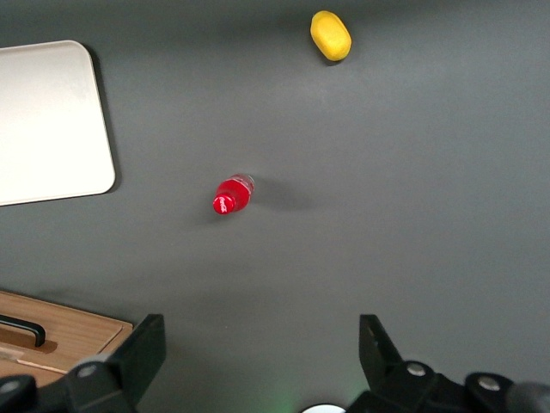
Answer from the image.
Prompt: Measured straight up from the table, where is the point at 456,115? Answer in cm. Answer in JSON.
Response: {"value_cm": 0}

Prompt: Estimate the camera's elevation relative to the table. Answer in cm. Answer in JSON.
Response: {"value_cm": 61}

